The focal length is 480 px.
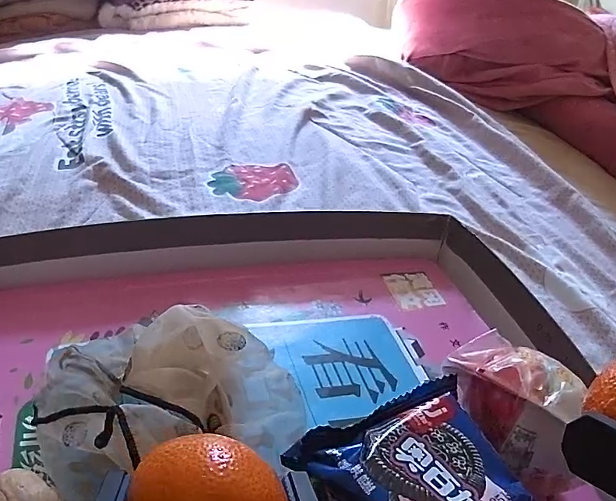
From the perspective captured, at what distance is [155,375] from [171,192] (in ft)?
0.720

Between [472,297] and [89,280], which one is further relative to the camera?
[472,297]

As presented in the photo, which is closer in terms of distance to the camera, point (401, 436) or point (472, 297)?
point (401, 436)

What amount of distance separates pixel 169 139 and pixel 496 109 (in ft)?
1.894

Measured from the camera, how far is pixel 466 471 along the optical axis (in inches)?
4.98

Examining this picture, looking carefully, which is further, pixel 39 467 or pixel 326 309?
pixel 326 309

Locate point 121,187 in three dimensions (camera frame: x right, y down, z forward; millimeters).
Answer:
(-131, -50, 329)

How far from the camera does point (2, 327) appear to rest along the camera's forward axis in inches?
7.80

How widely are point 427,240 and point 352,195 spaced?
0.089 m

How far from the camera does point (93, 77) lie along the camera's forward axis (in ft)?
1.781

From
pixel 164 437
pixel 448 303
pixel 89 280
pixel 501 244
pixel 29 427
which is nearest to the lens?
pixel 164 437

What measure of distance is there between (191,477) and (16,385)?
132 millimetres

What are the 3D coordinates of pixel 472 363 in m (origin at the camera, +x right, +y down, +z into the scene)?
(0.061, 0.038, 0.165)

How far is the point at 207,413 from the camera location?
0.141 metres

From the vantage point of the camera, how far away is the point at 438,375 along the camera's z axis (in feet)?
0.726

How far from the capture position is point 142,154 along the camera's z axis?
0.373 metres

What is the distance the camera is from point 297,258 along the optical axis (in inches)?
10.90

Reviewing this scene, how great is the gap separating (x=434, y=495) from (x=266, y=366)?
73 millimetres

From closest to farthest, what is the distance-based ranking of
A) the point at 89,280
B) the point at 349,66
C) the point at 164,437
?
the point at 164,437, the point at 89,280, the point at 349,66

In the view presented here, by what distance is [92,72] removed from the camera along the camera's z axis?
0.559m

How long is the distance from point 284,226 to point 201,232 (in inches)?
1.85

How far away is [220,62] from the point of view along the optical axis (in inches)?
24.82

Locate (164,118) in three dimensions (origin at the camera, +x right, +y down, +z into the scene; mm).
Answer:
(-133, -134, 445)
